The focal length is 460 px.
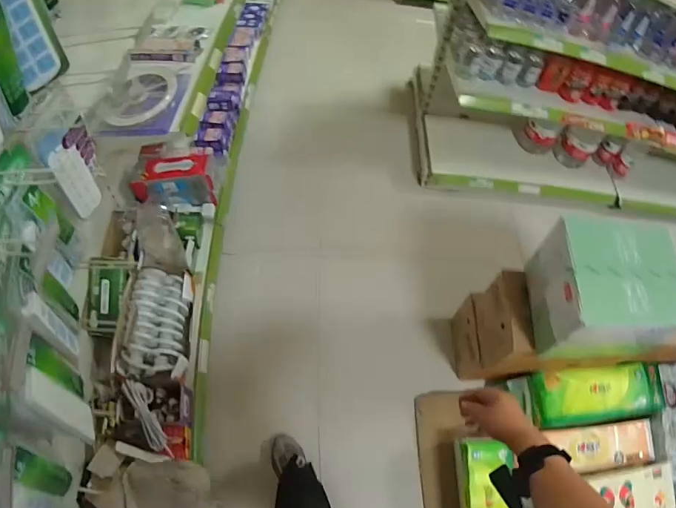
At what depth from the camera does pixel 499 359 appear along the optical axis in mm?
1109

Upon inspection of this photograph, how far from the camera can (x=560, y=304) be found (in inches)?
36.42

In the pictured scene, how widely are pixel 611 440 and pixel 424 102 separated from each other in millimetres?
1517

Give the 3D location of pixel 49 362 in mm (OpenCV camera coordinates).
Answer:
(-516, 173, 665)

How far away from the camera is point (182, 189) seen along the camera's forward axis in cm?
147.5

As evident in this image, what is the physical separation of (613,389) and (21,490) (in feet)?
5.020

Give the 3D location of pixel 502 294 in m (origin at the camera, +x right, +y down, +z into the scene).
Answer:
(0.424, 0.103, 1.119)

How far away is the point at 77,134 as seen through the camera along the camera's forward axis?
0.931 m

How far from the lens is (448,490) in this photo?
1.232 m

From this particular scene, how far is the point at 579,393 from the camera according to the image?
3.848 feet

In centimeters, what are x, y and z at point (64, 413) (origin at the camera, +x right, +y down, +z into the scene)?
(-49.6, 26.2, 66.1)

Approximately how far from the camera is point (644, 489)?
991mm

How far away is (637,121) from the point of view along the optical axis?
1.322 metres

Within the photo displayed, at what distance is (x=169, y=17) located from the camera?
4.706 ft
